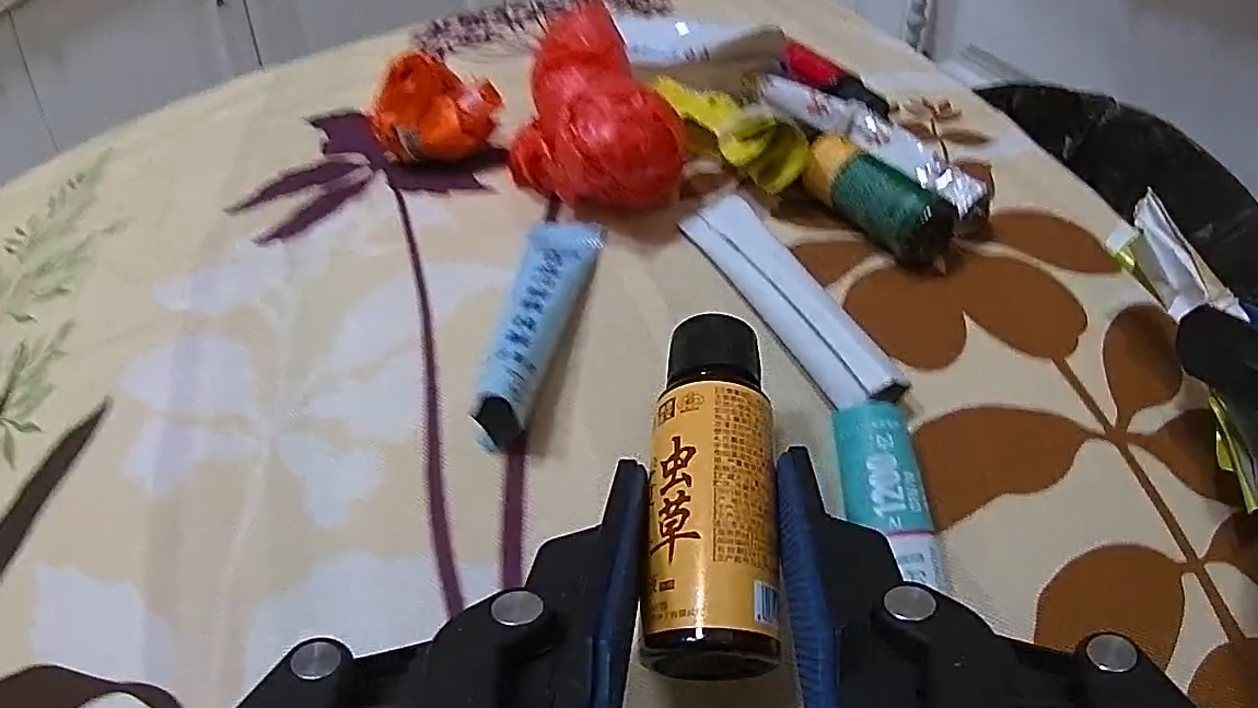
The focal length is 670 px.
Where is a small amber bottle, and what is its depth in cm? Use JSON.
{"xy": [710, 607], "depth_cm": 9.0}
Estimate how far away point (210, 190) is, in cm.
24.4
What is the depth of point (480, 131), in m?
0.239
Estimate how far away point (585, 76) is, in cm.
21.1
